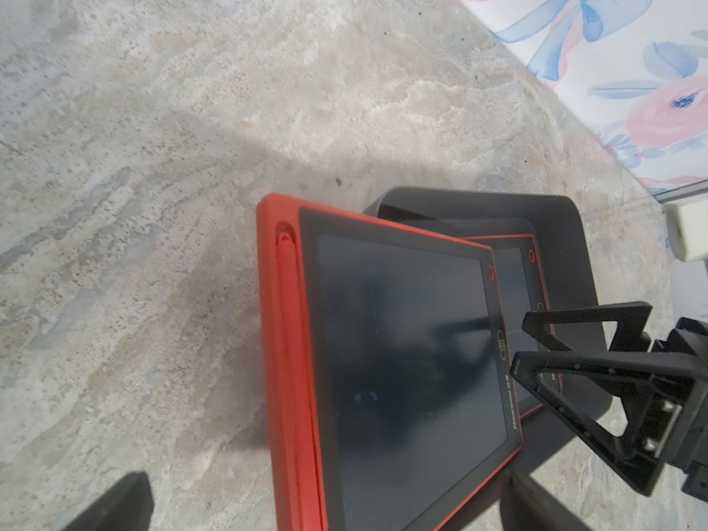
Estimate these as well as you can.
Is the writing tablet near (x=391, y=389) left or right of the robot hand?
Right
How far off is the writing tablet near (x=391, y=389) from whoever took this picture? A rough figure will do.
0.14 meters
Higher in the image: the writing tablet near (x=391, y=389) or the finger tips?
The writing tablet near (x=391, y=389)
